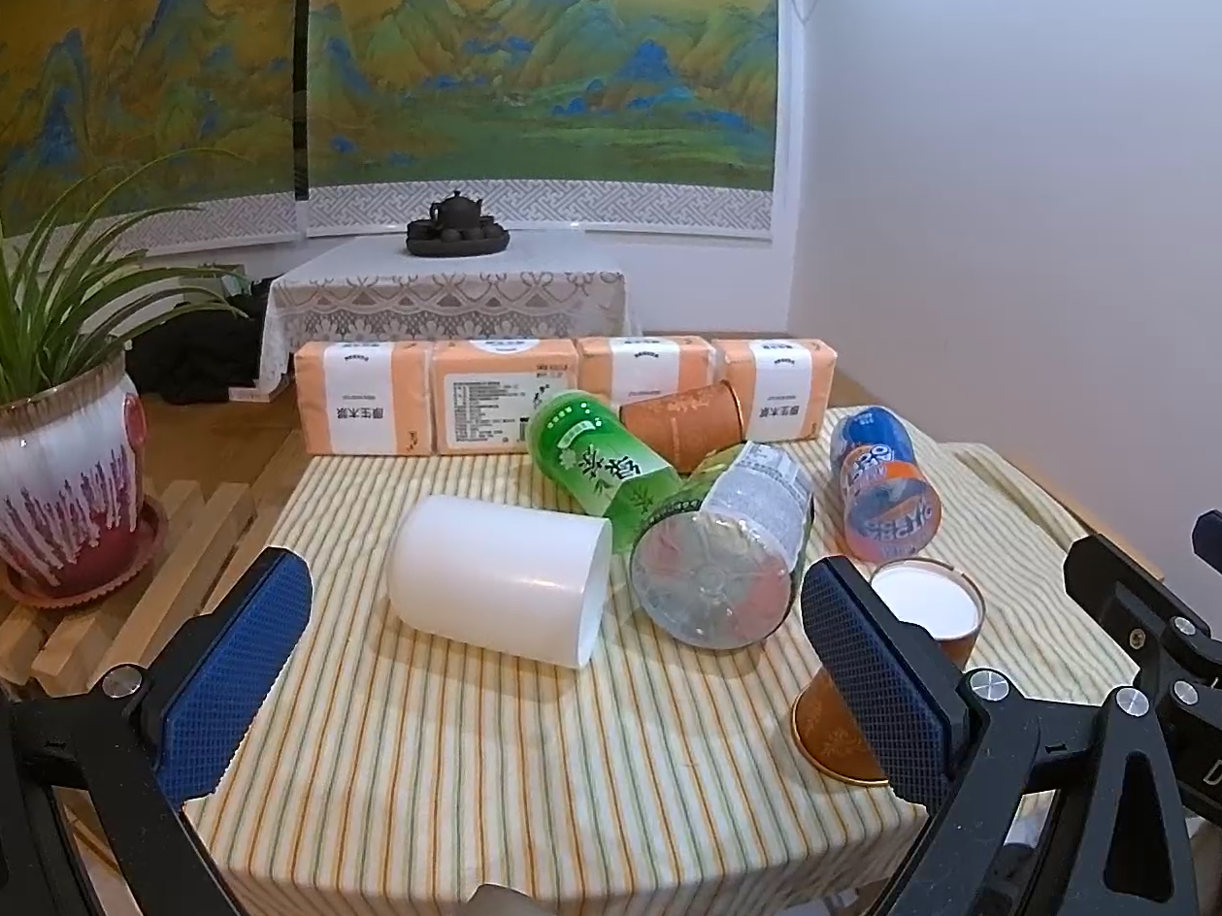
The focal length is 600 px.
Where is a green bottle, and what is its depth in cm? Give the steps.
Location: (578, 444)
Endpoints: (569, 493), (630, 433)
Size in pixels = √((630 − 569)² + (493 − 433)²) = 86 px
Real size ≈ 5.6 cm
Depth = focal length × real size / size in pixels = 600 × 5.6 / 86 = 39.1 cm
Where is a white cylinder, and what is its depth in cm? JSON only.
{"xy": [476, 572], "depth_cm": 25.6}
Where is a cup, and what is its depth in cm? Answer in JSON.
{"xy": [929, 594], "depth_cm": 19.7}
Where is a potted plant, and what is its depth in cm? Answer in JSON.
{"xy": [45, 348], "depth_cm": 27.7}
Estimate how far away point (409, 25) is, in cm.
156.0
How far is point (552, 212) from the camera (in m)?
1.812
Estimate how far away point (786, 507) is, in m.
0.279
